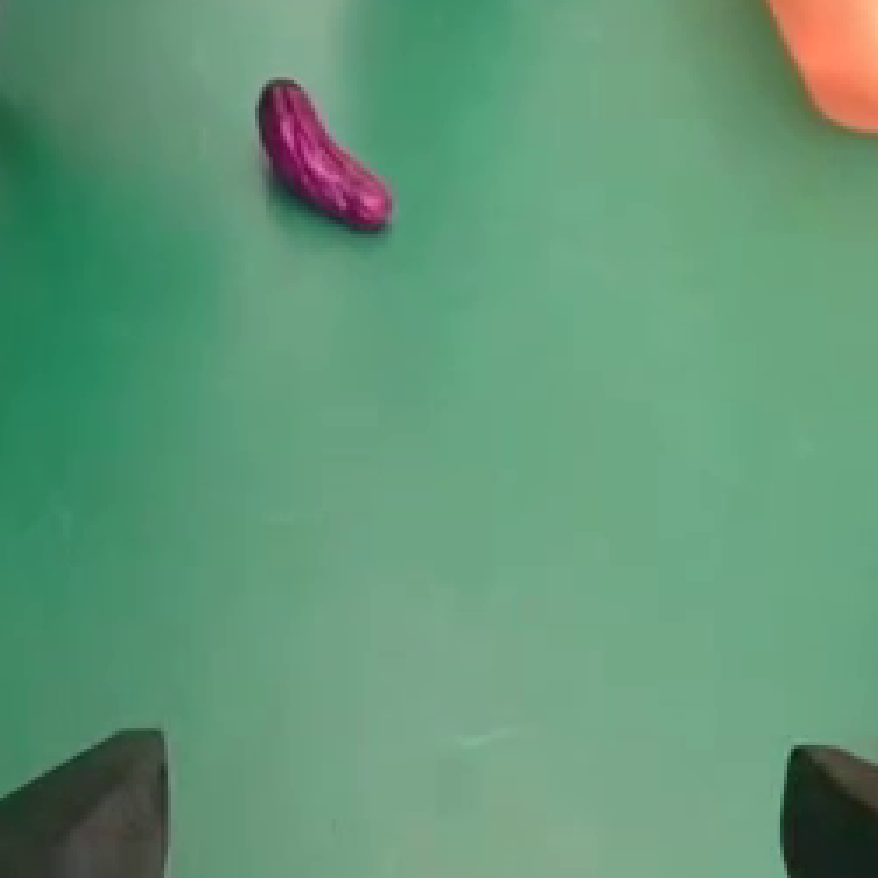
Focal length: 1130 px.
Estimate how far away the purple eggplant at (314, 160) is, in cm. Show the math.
Actual size ≈ 5.5 cm
Opposite edges: (259, 96), (373, 229)
Apparent size = sqrt((373 - 259)^2 + (229 - 96)^2) = 175 px
Distance from the camera = focal length * actual size / apparent size = 1130 * 5.5 / 175 = 35.5 cm
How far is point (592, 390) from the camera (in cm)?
32.0
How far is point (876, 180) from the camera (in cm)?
36.1
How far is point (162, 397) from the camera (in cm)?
31.9
